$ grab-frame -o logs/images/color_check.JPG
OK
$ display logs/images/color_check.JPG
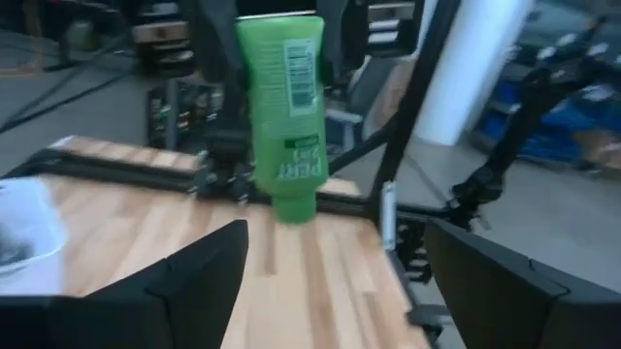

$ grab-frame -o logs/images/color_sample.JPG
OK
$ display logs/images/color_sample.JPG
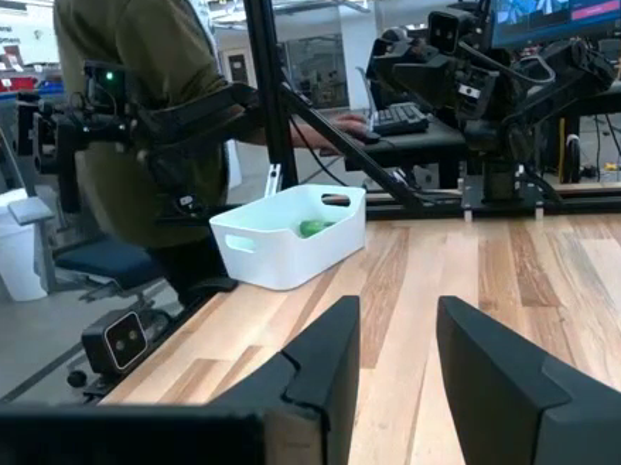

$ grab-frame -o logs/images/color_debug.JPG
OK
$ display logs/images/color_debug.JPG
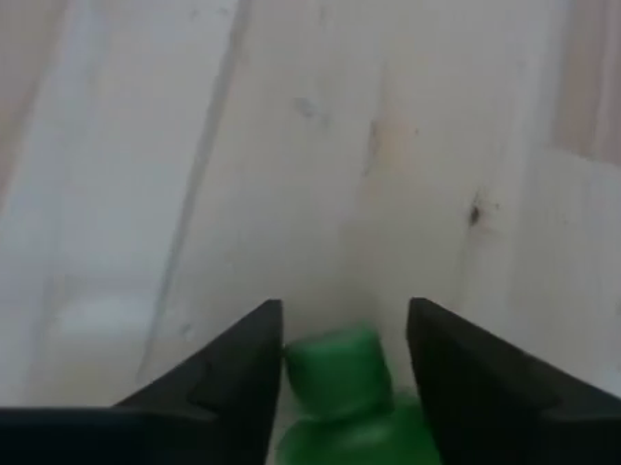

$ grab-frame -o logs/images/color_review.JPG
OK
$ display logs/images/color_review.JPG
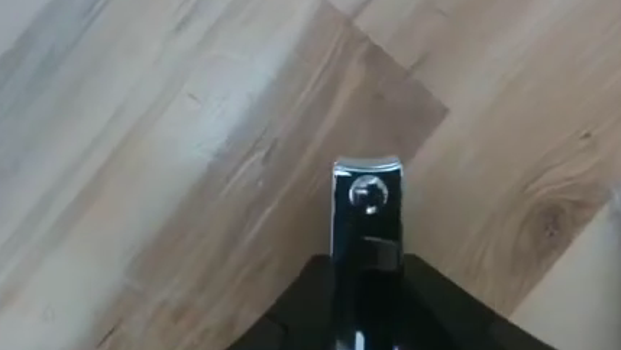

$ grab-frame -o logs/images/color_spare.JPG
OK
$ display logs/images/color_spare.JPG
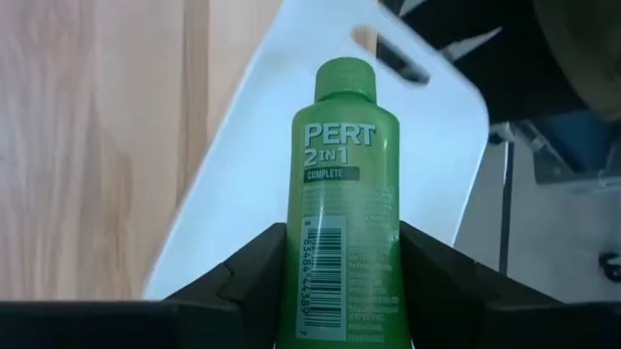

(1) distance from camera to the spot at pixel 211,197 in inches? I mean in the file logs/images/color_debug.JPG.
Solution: 4.5 inches.
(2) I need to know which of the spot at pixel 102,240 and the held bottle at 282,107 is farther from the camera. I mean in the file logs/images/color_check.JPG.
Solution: The spot at pixel 102,240.
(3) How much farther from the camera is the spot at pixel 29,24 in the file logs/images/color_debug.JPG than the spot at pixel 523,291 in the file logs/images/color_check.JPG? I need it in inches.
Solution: 2.0 inches.
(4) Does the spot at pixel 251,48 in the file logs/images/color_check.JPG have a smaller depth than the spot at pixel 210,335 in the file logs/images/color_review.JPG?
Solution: No.
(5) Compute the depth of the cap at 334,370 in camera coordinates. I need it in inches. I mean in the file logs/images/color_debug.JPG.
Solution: 3.6 inches.
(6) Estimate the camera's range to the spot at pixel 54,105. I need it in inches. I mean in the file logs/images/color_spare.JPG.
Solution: 6.6 inches.
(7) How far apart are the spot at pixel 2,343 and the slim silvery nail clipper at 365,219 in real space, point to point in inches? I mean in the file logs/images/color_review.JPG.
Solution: 3.5 inches.
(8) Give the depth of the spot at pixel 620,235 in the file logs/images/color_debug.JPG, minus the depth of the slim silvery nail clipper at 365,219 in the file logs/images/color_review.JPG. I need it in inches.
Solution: 0.9 inches.
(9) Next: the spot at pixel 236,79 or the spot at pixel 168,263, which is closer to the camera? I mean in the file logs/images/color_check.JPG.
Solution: The spot at pixel 168,263.
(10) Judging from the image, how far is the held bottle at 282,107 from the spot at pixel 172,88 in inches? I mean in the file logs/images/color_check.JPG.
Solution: 80.6 inches.
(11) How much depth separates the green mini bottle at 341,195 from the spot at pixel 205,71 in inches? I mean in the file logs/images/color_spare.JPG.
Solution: 4.5 inches.
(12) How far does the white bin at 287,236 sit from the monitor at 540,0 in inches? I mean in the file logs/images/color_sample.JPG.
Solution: 38.0 inches.
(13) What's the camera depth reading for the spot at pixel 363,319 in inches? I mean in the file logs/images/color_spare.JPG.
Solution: 3.1 inches.
